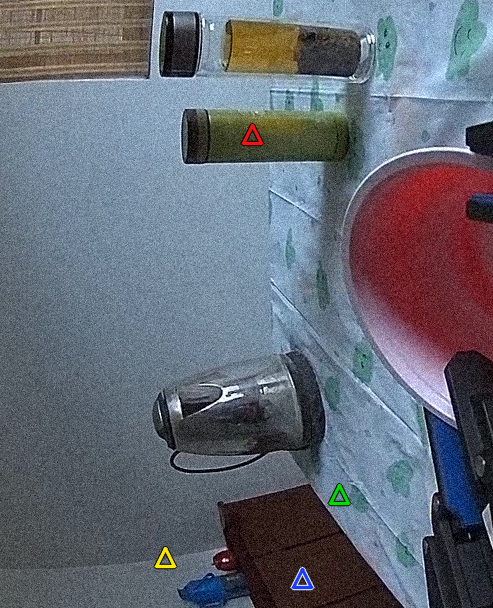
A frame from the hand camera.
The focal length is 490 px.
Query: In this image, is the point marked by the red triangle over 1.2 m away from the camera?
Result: no
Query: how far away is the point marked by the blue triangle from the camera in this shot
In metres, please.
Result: 2.07 m
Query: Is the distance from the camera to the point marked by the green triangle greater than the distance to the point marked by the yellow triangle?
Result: no
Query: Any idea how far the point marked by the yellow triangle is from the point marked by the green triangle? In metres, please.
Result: 2.40 m
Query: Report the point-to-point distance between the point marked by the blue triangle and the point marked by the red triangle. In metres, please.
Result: 2.20 m
